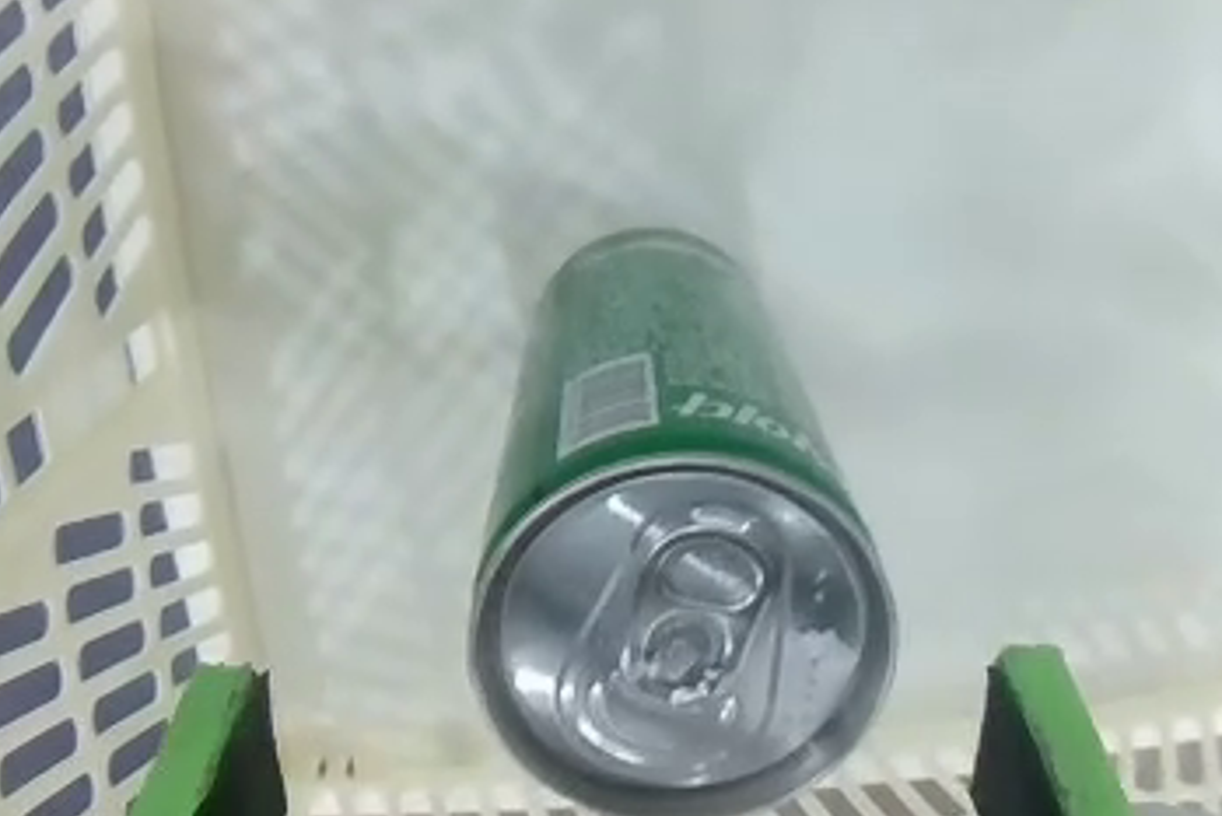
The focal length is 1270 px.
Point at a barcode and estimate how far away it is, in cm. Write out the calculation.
Location: (611, 397)
Endpoints: (560, 417), (653, 385)
Apparent size = sqrt((653 - 560)^2 + (417 - 385)^2) = 98 px
Real size: about 1.3 cm
Depth = focal length * real size / apparent size = 1270 * 1.3 / 98 = 16.8 cm
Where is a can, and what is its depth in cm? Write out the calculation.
Location: (681, 642)
Endpoints: (475, 616), (826, 458)
Apparent size = sqrt((826 - 475)^2 + (616 - 458)^2) = 385 px
Real size: about 4.6 cm
Depth = focal length * real size / apparent size = 1270 * 4.6 / 385 = 15.2 cm
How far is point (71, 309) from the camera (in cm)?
21.8
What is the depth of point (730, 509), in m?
0.146
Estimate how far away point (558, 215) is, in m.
0.265
